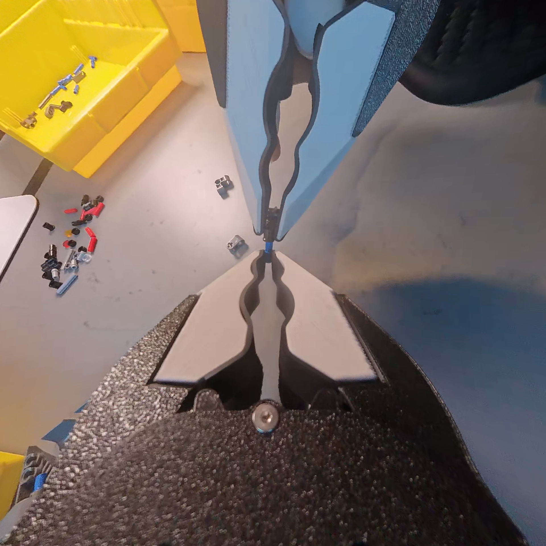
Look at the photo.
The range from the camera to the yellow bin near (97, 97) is 25 centimeters.
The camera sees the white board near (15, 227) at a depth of 28 centimeters.
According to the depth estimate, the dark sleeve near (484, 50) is 18 centimeters from the camera.
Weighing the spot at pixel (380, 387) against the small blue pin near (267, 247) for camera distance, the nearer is the spot at pixel (380, 387).
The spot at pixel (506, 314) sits 13 centimeters from the camera.
